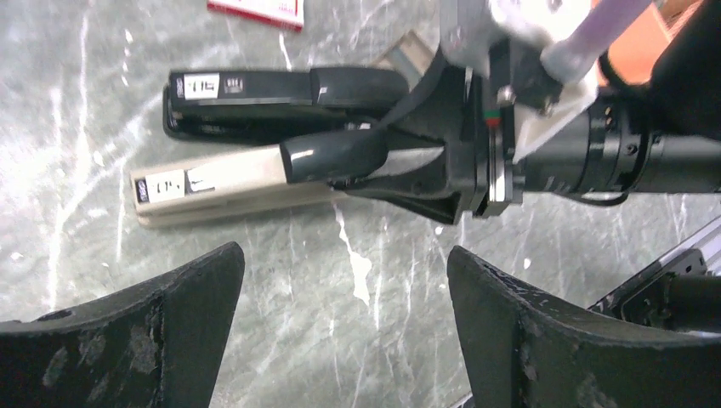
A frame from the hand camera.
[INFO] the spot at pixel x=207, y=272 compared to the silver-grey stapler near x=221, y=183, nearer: spot at pixel x=207, y=272
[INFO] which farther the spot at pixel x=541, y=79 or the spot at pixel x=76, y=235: spot at pixel x=76, y=235
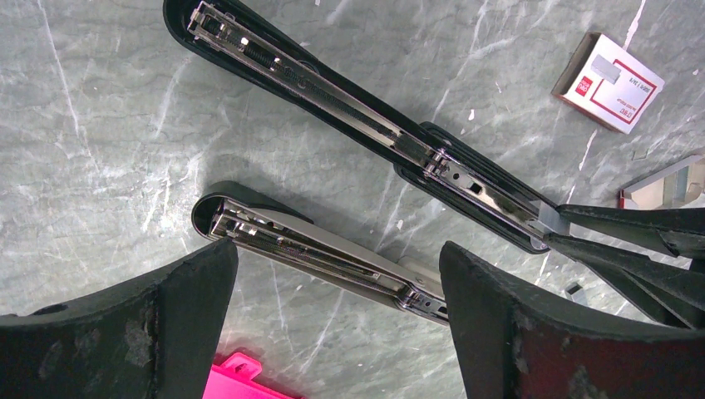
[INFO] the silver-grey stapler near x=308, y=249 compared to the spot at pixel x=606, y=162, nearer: silver-grey stapler near x=308, y=249
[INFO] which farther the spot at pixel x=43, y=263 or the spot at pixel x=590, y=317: spot at pixel x=43, y=263
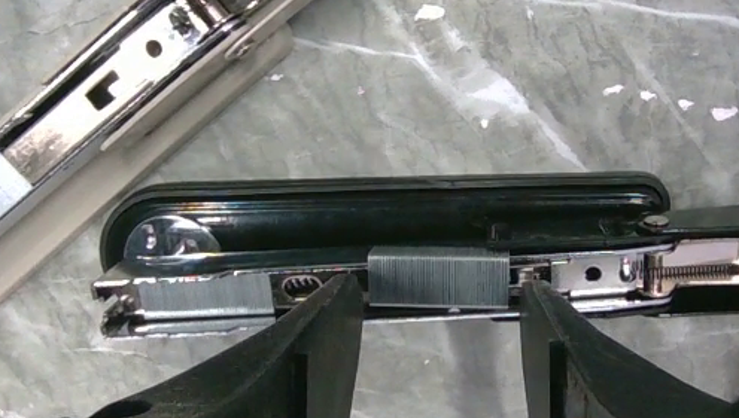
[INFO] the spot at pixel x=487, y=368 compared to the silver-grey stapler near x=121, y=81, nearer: silver-grey stapler near x=121, y=81
